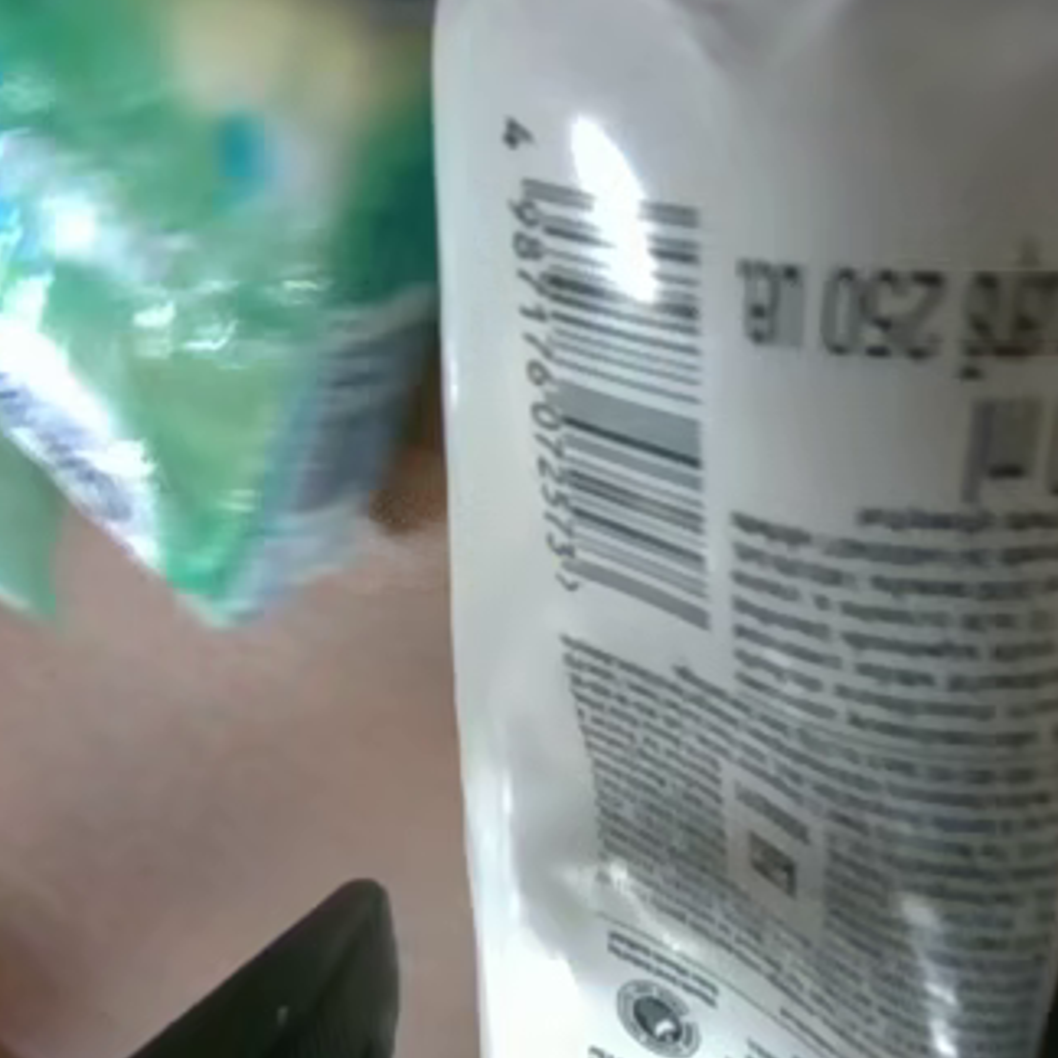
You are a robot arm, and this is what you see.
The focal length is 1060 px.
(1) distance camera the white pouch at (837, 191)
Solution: 5.6 cm.
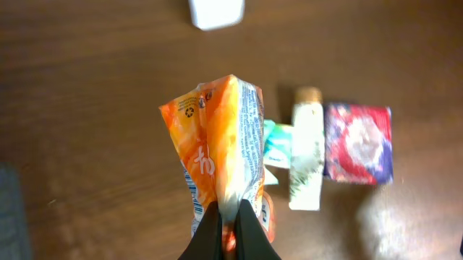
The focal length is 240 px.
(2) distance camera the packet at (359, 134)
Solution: 39.8 cm.
